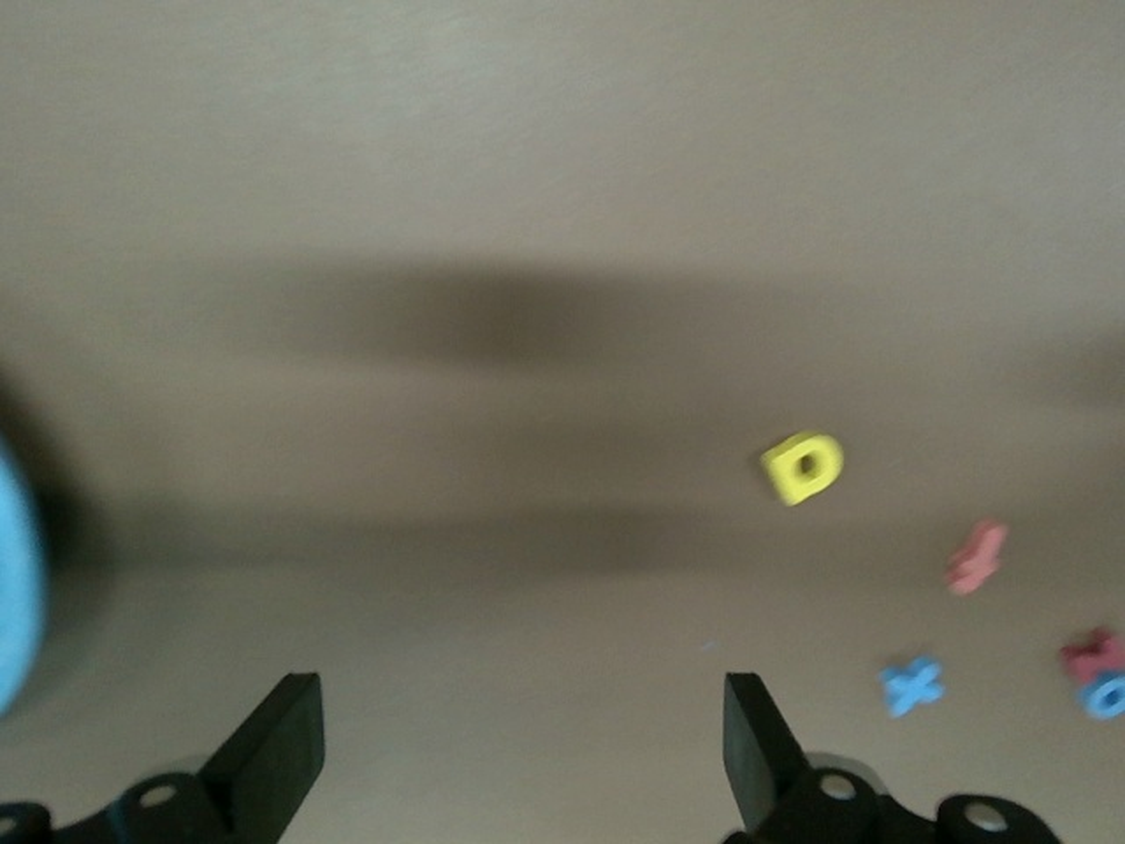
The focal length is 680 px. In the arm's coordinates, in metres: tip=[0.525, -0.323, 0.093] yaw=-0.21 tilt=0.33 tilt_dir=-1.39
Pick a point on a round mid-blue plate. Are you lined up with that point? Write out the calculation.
Round mid-blue plate: at (21, 545)
Going straight down, the gripper lands at: (504, 496)
Error right in the image ≈ -0.150 m
Error up in the image ≈ 0.011 m, ignoring height (the point only appears below the landing spot because of the viewpoint)
Image right, in the arm's axes = (cos(yaw), sin(yaw)) = (cos(-0.21), sin(-0.21)) = (0.978, -0.208)
Image up, in the arm's axes = (-sin(yaw), cos(yaw)) = (0.208, 0.978)
Move = error right × image right + error up × image up = -0.150 × (0.978, -0.208) + 0.011 × (0.208, 0.978) = (-0.144, 0.042) m
New position = tip + move = (0.525, -0.323) + (-0.144, 0.042) = (0.381, -0.281) m
Length of the move = √((-0.144)² + 0.042²) = 0.150 m
Lined up (within 0.02 m)? 0.150 ≥ 0.02, so no
